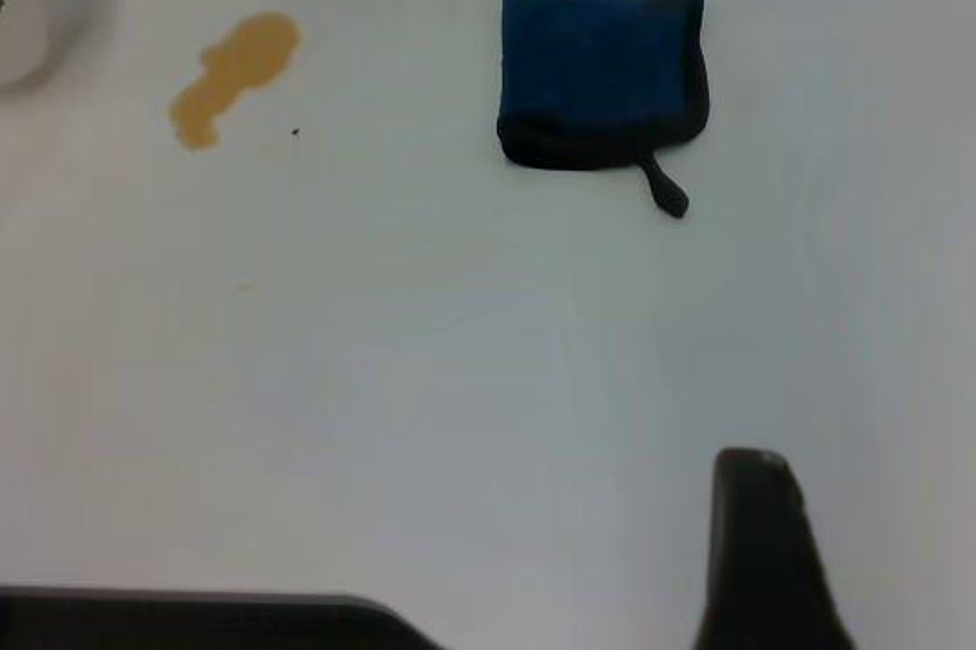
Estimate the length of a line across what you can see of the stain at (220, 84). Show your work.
Actual size ≈ 9.3 cm
Opposite edges: (176, 131), (285, 17)
Size in the image = √((285 − 176)² + (131 − 17)²) = 158 px
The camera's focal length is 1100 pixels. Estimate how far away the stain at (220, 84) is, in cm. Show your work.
Depth = focal length × actual size ÷ size in the image = 1100 × 9.3 ÷ 158 = 64.7 cm
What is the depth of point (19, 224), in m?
0.574
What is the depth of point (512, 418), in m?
0.501
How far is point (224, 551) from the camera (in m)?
0.476
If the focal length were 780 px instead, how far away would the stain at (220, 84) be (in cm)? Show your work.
Depth = focal length × actual size ÷ size in the image = 780 × 9.3 ÷ 158 = 45.9 cm
